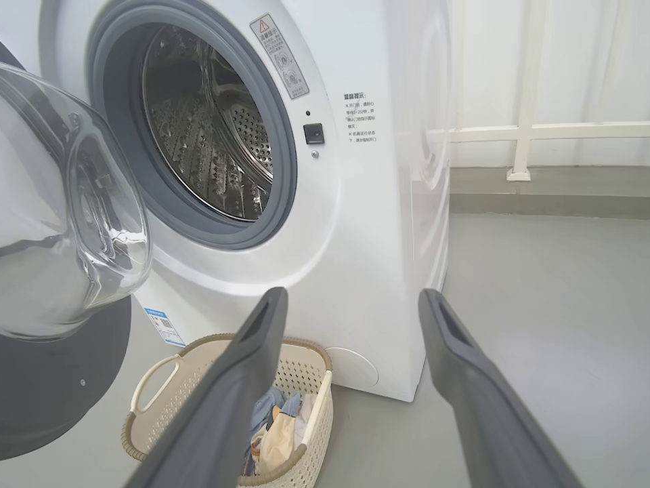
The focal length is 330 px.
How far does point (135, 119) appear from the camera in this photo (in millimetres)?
522

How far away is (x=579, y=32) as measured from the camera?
0.838 m

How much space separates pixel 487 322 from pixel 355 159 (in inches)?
20.35

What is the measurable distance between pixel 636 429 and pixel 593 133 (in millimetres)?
803

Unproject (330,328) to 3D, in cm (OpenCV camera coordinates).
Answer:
(0.9, 12.9, 50.8)

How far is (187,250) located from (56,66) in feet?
1.038

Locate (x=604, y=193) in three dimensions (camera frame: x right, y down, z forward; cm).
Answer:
(79.9, -14.4, 89.9)

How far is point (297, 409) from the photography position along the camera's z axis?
46.6cm

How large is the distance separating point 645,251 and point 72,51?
119.4 centimetres

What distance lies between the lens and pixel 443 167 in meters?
0.607

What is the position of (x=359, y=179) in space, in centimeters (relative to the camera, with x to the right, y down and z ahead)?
(3.7, -6.8, 35.4)

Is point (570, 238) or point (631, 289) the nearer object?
point (631, 289)

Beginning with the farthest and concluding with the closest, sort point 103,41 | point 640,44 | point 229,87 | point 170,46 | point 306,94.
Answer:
1. point 640,44
2. point 229,87
3. point 170,46
4. point 103,41
5. point 306,94

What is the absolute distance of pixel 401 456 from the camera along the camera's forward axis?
486 mm

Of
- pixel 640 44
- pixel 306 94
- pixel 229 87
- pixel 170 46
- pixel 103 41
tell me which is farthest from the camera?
pixel 640 44

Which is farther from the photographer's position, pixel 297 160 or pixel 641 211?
pixel 641 211

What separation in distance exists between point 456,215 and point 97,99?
97.5 cm

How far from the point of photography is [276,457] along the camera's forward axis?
0.420 metres

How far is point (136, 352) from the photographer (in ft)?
2.609

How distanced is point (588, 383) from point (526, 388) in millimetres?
101

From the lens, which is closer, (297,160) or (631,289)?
(297,160)

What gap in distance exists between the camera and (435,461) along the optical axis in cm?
47.0

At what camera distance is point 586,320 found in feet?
2.059
